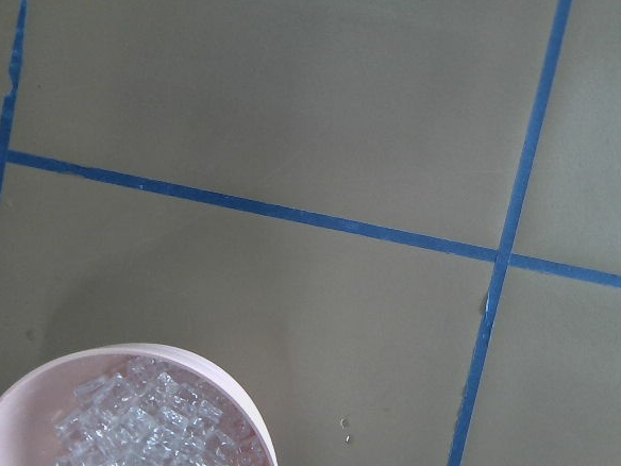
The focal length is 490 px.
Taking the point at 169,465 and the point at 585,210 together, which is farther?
the point at 585,210

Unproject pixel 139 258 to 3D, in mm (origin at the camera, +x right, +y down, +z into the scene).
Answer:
(-136, 20, 395)

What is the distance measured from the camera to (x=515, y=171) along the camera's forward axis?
38.3 centimetres

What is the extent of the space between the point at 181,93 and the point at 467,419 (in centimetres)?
34.8

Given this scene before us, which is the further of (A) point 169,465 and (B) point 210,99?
(B) point 210,99

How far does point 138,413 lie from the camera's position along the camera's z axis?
0.36 metres

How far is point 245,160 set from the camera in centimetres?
38.8

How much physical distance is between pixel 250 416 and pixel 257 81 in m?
0.24

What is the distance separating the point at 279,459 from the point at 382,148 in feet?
0.87

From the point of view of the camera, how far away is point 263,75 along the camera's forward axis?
38.3 cm

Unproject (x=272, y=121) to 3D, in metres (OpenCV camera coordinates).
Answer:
(-0.029, -0.087, 0.385)

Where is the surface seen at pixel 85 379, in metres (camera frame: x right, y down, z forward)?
(-0.166, 0.108, 0.364)

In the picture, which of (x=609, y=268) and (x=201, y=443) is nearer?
(x=201, y=443)

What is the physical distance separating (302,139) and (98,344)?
0.764ft

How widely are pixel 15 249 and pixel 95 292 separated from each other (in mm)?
72

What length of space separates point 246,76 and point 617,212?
311 millimetres

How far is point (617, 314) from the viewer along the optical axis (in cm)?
39.0

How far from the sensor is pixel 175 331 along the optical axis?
0.40 m

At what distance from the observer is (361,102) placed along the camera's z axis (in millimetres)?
383

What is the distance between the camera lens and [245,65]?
0.38m

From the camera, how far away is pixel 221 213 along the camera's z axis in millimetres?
391
